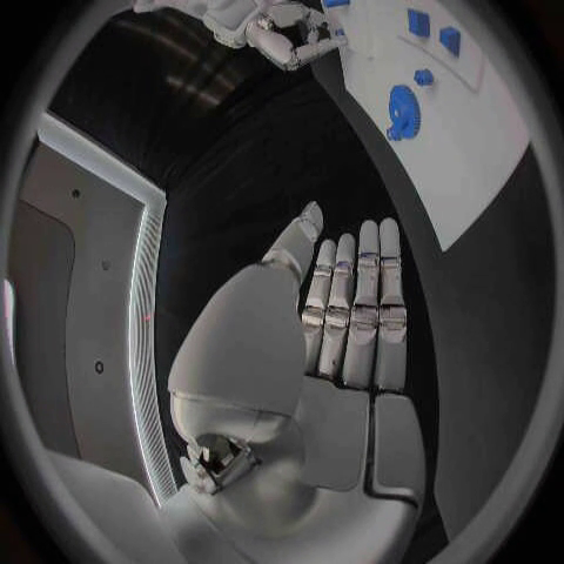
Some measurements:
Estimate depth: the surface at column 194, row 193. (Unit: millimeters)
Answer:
roughly 1136 mm
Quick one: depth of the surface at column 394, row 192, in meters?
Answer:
roughly 0.276 m
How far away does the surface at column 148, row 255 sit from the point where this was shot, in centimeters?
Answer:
roughly 117.7 cm
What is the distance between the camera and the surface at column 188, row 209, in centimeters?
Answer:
roughly 113.2 cm
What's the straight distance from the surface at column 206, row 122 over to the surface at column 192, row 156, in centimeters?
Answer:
roughly 32.4 cm
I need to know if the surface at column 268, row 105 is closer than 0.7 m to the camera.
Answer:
no
